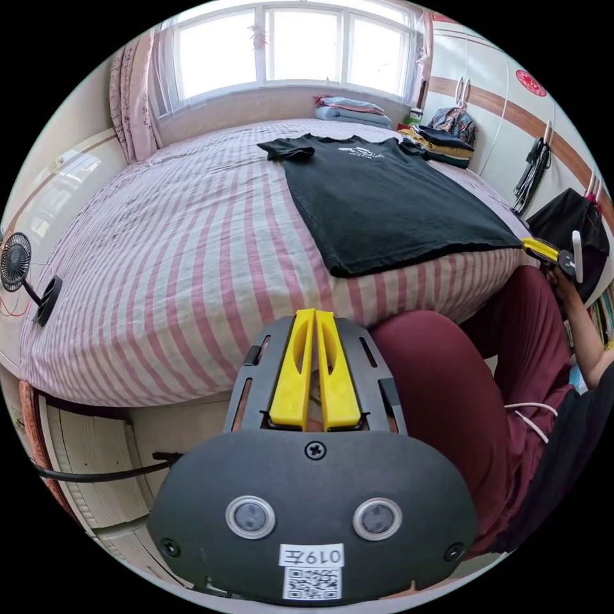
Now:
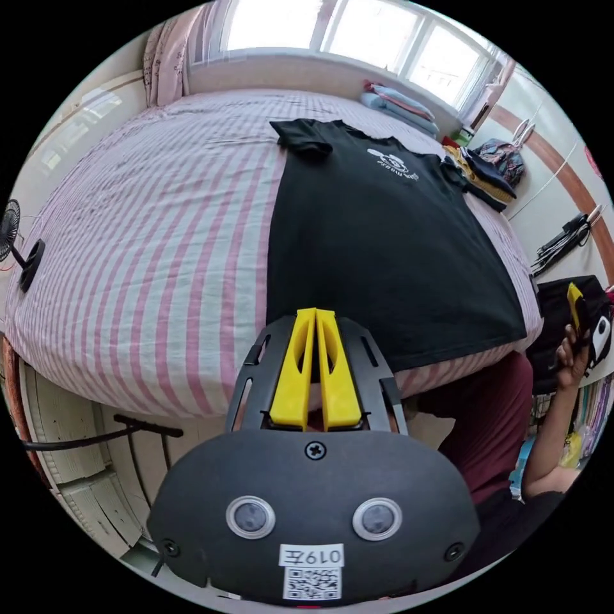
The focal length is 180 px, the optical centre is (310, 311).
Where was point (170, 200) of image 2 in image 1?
[198, 206]
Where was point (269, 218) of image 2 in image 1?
[288, 197]
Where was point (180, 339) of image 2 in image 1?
[244, 270]
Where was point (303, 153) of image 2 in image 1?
[293, 158]
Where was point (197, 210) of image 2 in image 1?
[227, 206]
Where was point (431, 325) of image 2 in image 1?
[433, 233]
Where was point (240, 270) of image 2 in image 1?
[281, 225]
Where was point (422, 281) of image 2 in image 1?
[413, 210]
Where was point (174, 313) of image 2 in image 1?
[235, 257]
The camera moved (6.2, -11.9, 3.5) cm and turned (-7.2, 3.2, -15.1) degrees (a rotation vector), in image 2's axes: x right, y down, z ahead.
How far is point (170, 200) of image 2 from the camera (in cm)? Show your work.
Same point in image 1: (198, 206)
Lens distortion: too large to triangulate
Estimated depth ≈ 21.7 cm
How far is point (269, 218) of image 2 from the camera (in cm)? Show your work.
Same point in image 1: (288, 197)
Lens distortion: too large to triangulate
Estimated depth ≈ 23.0 cm
